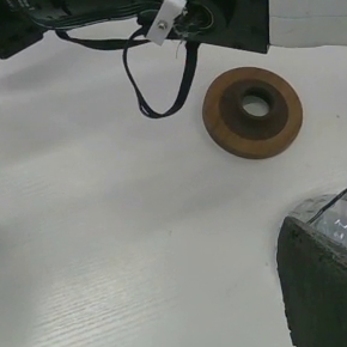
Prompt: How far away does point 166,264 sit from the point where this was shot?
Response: 465 mm

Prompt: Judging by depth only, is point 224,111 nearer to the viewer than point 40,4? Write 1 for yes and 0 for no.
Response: 0

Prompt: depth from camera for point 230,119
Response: 513 mm

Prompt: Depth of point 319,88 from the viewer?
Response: 556 mm

